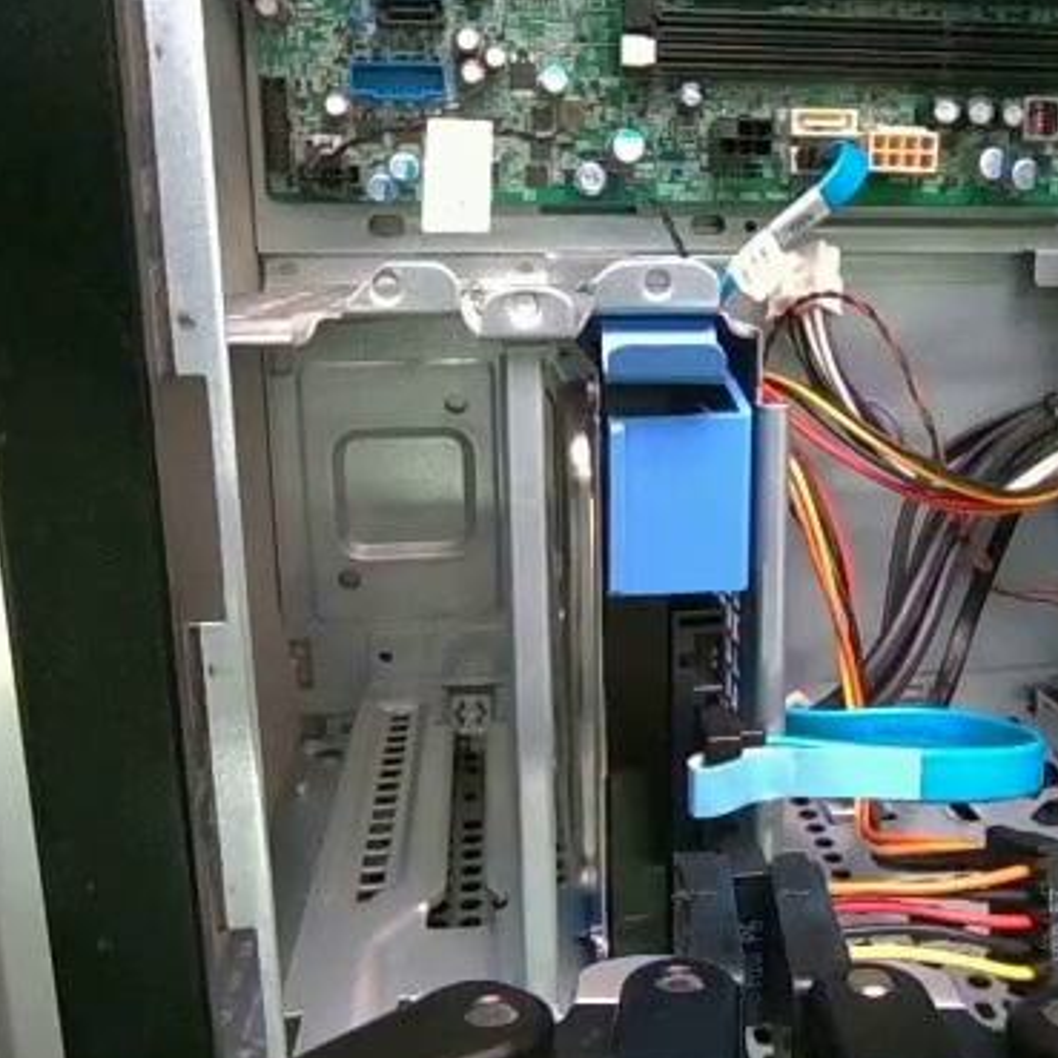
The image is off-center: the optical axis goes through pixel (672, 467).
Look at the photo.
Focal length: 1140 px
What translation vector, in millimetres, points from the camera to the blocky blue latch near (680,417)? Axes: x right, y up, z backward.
1, 7, -162
